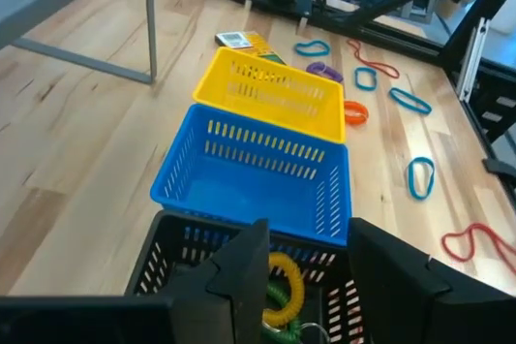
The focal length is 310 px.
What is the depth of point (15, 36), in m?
0.154
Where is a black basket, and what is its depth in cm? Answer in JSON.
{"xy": [186, 237], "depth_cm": 22.9}
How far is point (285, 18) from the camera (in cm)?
59.0
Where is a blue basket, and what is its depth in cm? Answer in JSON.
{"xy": [248, 171], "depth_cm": 32.7}
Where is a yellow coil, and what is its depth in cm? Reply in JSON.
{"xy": [278, 318], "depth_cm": 22.5}
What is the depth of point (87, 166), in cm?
28.2
